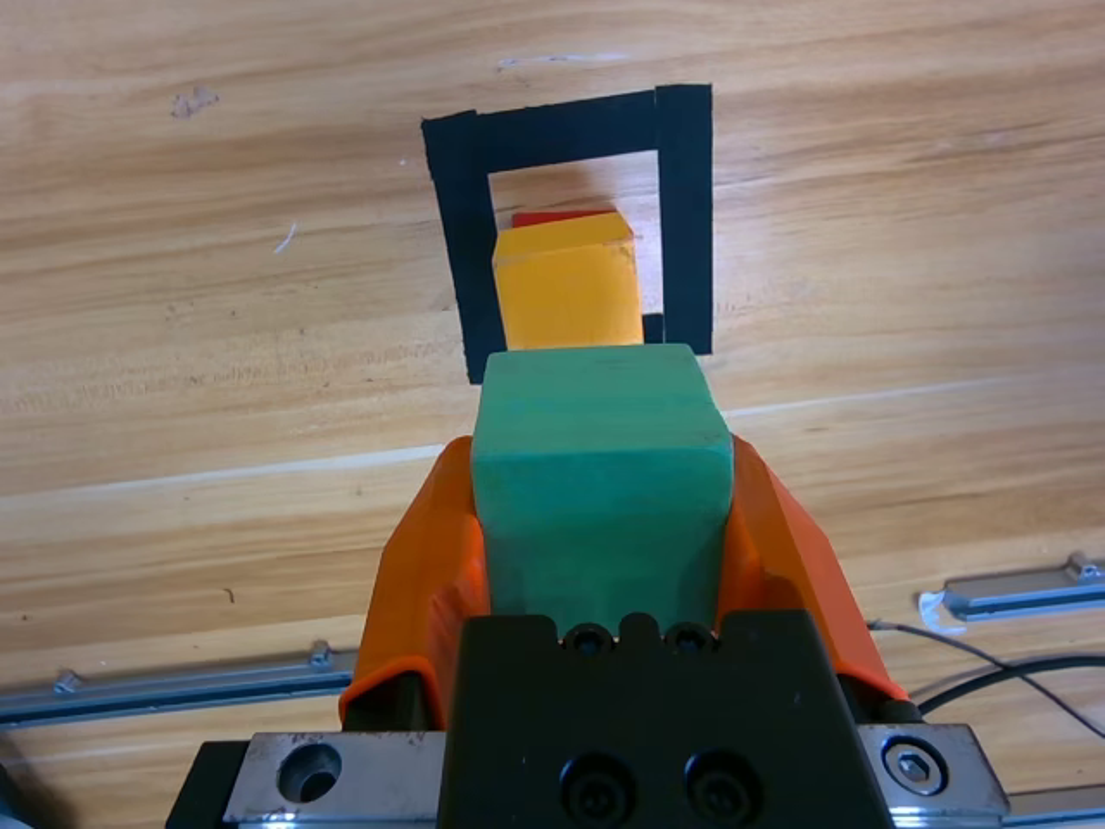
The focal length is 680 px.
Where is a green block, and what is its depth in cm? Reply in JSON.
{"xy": [605, 444], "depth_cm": 10.9}
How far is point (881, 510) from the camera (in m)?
0.324
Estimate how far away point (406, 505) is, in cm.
31.2
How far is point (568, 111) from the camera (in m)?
0.238
